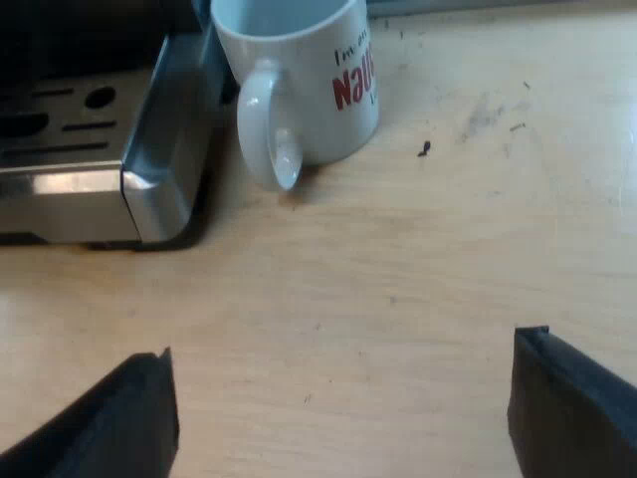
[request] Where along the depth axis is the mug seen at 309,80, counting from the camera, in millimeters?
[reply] about 312 millimeters
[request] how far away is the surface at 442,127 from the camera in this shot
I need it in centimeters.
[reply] about 36.9 centimeters
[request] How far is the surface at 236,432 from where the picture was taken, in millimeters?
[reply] about 285 millimeters
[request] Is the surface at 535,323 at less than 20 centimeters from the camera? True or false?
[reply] false
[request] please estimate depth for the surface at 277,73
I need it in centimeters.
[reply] about 30.1 centimeters
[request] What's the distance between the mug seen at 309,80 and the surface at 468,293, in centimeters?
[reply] about 13.5 centimeters
